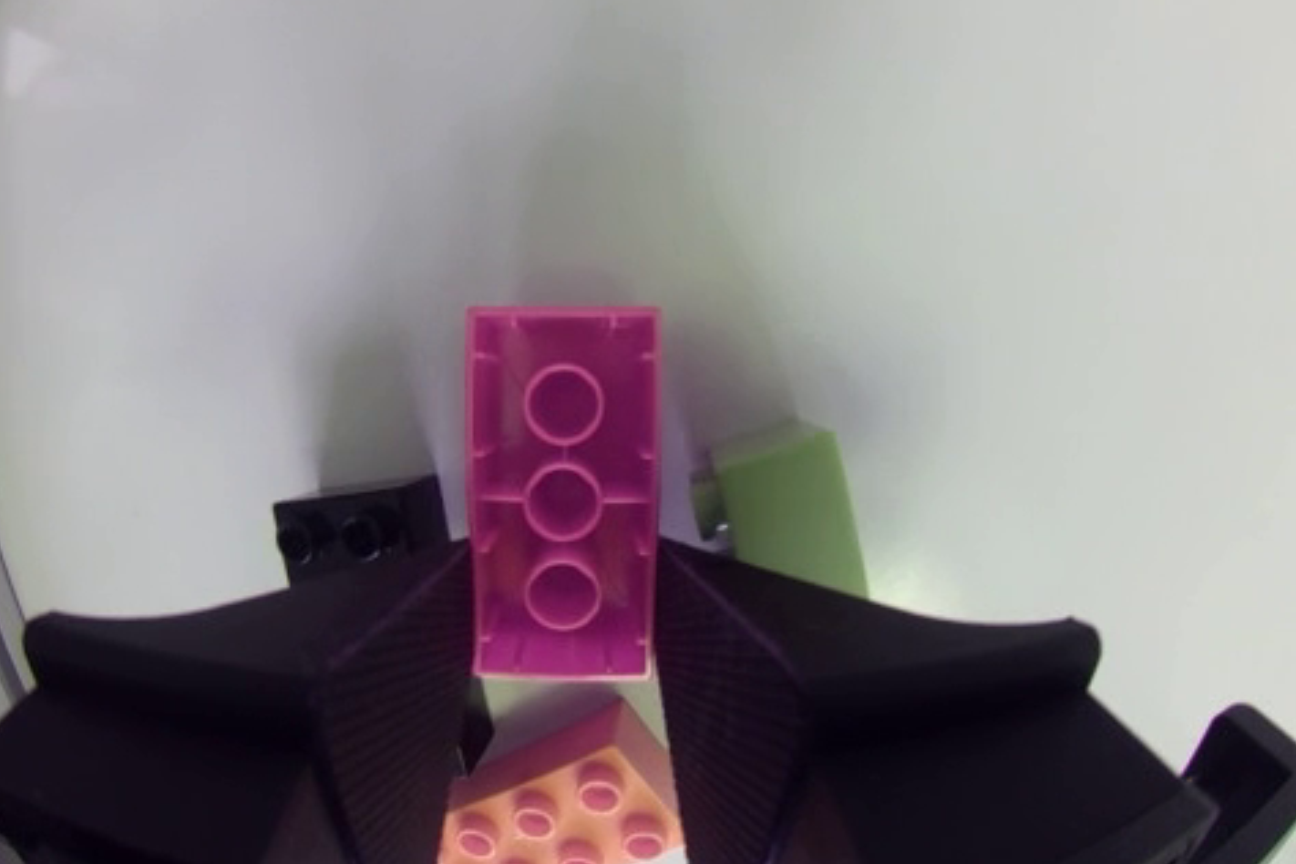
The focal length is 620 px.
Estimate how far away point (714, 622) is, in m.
0.07
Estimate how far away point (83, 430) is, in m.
0.15
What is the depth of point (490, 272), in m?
0.13
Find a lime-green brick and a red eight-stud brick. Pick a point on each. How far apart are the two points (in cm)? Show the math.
Lime-green brick: at (788, 507), depth ≈ 9.6 cm
Red eight-stud brick: at (564, 479), depth ≈ 10.3 cm
Offset in the image plane ≈ 3.7 cm
Depth offset = 10.3 − 9.6 = 0.7 cm
Total distance = √(offset in the image plane² + depth offset²) = √(3.7² + 0.7²) = 3.8 cm
